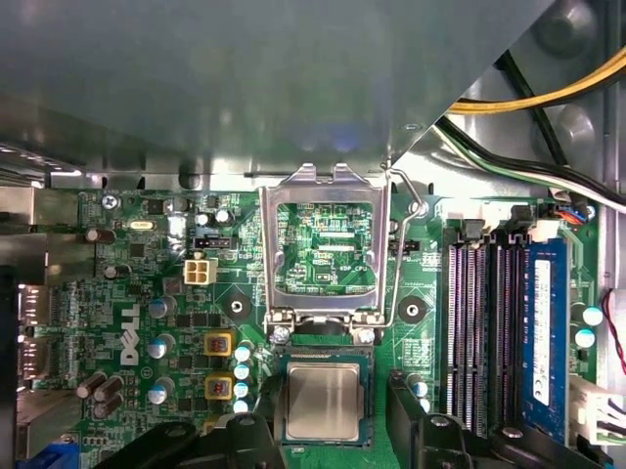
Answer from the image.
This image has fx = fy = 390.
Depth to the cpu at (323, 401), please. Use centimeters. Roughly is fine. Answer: 16 cm
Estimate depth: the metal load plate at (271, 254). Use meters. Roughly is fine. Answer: 0.15 m
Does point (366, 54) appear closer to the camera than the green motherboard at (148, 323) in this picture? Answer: yes
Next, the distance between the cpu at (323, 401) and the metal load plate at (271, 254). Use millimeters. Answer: 65 mm
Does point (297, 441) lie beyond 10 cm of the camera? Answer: yes
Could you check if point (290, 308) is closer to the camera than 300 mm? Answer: yes
